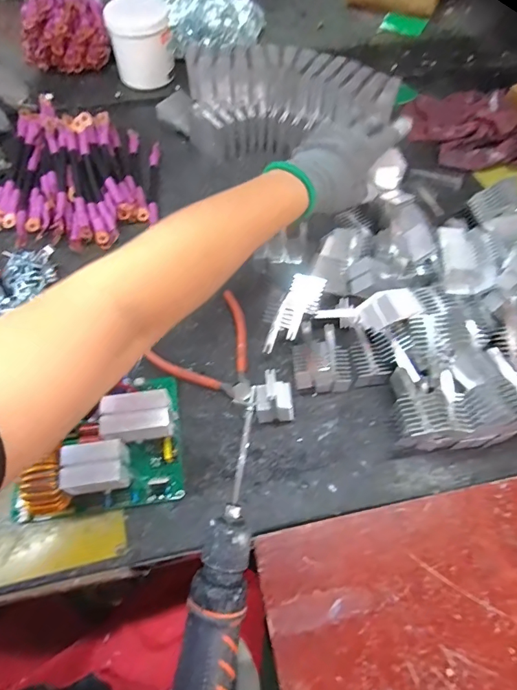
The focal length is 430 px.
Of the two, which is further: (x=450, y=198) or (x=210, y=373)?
(x=450, y=198)

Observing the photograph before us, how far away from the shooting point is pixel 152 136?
0.638 m

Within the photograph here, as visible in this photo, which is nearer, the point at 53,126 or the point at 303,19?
the point at 53,126

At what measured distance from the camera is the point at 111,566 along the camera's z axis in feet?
1.201

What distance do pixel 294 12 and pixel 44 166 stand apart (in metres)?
0.618

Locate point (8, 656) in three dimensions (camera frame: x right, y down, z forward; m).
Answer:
(-0.308, 0.383, 0.524)

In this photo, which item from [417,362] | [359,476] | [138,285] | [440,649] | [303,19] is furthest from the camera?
[303,19]

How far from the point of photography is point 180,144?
25.14 inches

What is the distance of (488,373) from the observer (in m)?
0.385

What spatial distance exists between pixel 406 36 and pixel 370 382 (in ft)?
2.458

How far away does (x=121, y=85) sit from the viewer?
70.1 cm

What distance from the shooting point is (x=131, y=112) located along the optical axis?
67.3 centimetres

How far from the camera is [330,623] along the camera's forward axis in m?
0.337

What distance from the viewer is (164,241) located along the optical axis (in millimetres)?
285

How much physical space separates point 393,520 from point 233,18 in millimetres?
835

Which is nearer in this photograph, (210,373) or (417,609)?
(417,609)

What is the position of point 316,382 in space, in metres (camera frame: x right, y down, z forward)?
(0.056, 0.037, 0.422)

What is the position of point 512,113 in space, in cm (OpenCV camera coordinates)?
(37.1, -33.9, 62.8)

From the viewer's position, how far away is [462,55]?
0.775 meters

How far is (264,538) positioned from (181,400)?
15.3 centimetres

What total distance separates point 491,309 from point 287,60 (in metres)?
0.409

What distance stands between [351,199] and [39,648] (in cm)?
66.2

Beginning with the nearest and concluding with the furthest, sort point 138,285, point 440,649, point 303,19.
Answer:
point 138,285 → point 440,649 → point 303,19
